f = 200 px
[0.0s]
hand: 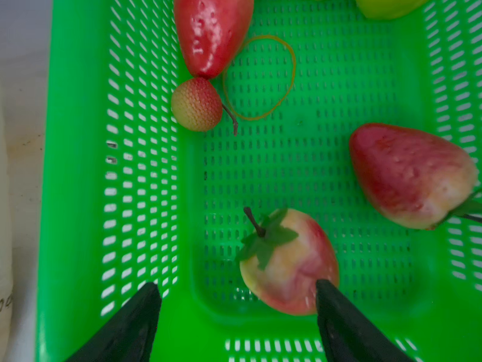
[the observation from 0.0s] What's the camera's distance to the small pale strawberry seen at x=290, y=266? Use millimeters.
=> ~128 mm
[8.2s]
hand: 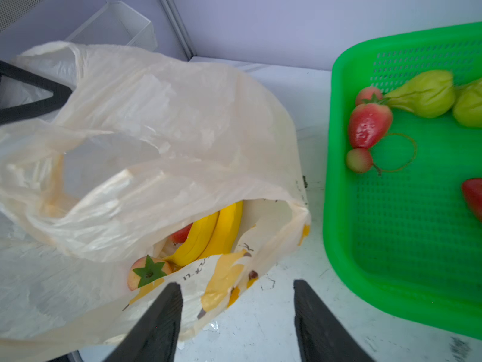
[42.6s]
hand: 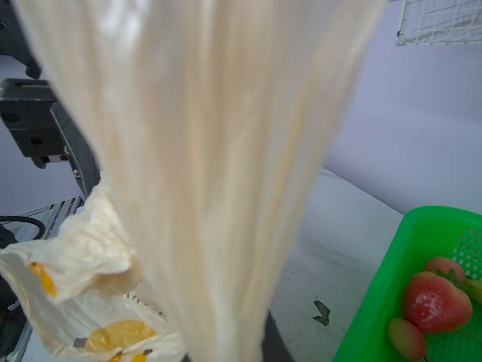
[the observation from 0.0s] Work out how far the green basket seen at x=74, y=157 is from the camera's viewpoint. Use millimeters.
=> ~81 mm
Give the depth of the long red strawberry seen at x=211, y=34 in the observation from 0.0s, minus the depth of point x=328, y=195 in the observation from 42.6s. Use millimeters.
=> -370 mm
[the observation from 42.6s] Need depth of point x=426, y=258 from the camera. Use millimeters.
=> ~331 mm
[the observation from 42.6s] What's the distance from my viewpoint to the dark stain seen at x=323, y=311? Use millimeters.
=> ~315 mm
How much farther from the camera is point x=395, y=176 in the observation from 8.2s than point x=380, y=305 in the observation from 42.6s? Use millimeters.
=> 98 mm
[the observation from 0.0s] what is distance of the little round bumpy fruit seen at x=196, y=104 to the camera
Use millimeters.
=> ~144 mm
